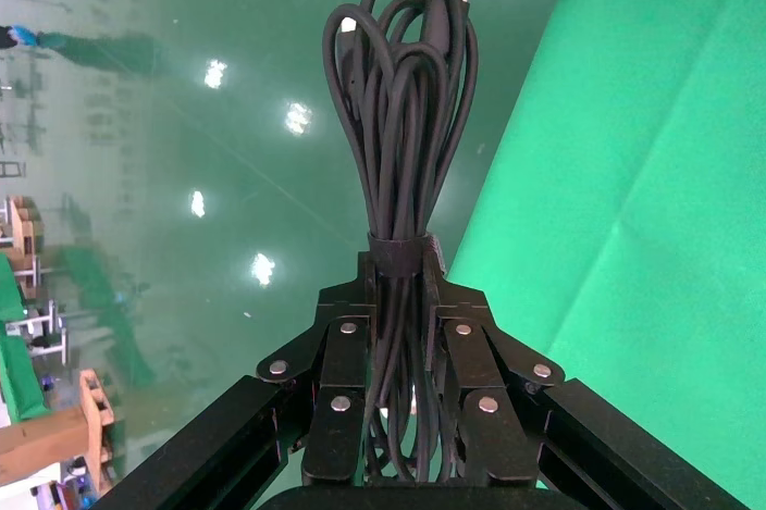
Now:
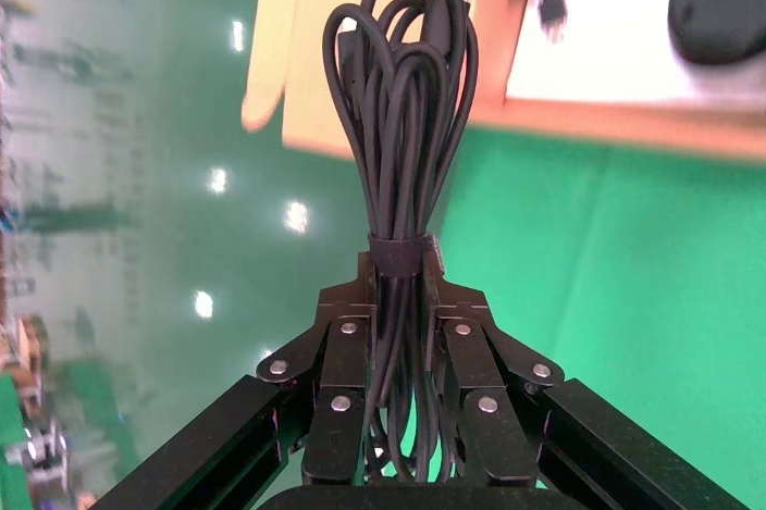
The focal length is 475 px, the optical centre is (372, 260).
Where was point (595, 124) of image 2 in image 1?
out of view
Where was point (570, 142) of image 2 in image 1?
out of view
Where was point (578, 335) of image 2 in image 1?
[691, 118]
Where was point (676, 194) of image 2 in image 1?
out of view
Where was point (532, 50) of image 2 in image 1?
out of view
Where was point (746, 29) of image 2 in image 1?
out of view
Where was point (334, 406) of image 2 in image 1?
on the gripper
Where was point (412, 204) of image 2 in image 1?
on the gripper
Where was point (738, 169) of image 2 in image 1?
out of view
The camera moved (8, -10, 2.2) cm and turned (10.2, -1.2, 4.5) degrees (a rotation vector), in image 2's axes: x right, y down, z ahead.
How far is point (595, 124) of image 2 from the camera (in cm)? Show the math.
In image 1: out of view, so can't triangulate
Depth ≈ 27.6 cm
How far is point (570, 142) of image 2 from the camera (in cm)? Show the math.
In image 1: out of view, so can't triangulate
Depth ≈ 28.9 cm
